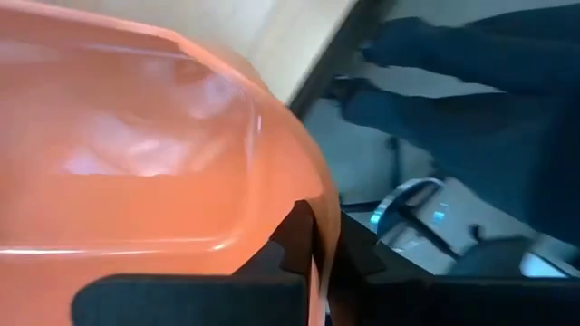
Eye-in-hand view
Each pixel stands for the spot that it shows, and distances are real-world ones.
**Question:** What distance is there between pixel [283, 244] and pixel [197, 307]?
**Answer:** Approximately 1.5 in

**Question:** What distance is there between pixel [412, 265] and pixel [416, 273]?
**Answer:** Approximately 0.2 in

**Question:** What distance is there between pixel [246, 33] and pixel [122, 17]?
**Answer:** Approximately 3.1 in

